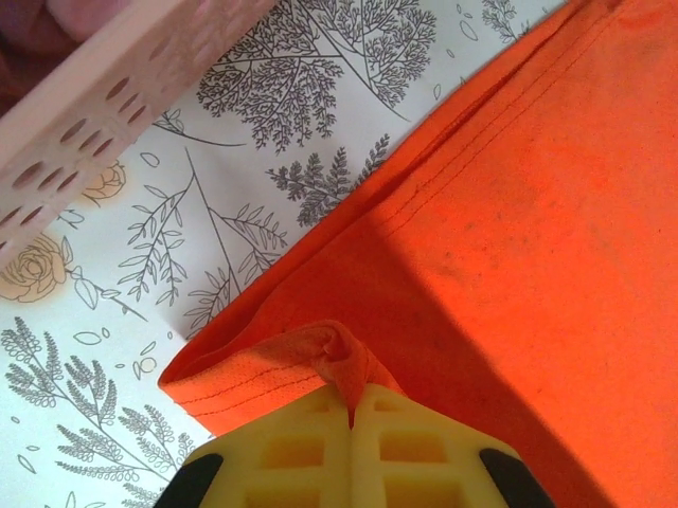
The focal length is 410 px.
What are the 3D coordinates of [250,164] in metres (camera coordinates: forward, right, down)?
(0.164, -0.037, -0.036)

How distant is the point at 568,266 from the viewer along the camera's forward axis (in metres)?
0.211

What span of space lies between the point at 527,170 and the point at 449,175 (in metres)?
0.043

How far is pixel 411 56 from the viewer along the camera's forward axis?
17.9 centimetres

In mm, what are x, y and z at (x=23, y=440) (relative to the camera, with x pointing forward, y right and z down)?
(150, -117, 68)

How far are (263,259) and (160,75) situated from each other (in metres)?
0.078

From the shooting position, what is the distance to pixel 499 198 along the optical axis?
195 mm

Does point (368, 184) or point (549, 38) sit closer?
point (368, 184)

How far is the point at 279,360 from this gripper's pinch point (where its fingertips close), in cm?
3.2

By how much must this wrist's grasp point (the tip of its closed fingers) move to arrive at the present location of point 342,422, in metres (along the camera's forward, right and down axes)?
(-0.020, -0.002, -0.004)

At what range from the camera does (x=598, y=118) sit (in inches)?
8.21

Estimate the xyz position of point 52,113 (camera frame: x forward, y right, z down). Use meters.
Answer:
(0.077, -0.054, -0.026)

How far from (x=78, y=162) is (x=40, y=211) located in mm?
22

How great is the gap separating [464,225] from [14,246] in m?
0.172

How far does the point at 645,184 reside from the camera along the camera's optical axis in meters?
0.222

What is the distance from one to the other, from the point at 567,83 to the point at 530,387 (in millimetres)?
153

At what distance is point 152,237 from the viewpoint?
156mm

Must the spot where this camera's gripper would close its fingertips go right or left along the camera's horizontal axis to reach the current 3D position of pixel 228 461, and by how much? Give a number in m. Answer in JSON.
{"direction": "left", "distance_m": 0.019}

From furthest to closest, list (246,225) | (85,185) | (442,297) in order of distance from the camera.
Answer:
(442,297) > (246,225) > (85,185)

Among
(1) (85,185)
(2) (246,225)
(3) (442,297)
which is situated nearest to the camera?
(1) (85,185)

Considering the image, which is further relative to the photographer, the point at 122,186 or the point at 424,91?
the point at 424,91

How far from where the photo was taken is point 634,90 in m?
0.215

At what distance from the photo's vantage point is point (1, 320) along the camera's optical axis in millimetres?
144

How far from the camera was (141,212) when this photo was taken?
0.505ft

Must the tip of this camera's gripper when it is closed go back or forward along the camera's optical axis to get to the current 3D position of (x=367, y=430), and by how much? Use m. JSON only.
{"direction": "back", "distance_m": 0.023}

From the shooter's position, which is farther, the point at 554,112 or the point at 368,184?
the point at 554,112

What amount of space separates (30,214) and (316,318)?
10.3 centimetres
